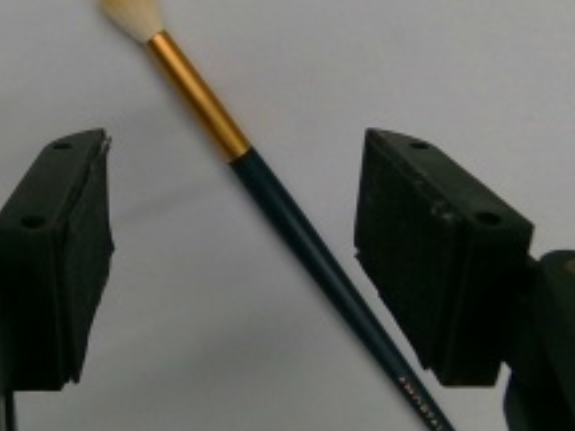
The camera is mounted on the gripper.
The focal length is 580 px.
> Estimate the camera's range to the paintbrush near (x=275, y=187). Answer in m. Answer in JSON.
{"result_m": 0.148}
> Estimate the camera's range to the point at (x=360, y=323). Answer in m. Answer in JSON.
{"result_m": 0.159}
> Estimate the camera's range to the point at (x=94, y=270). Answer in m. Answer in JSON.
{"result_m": 0.094}
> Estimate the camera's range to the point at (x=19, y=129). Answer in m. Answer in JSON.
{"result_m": 0.132}
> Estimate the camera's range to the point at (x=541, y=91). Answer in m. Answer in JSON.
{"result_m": 0.171}
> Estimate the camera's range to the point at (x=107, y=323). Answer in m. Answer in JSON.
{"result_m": 0.144}
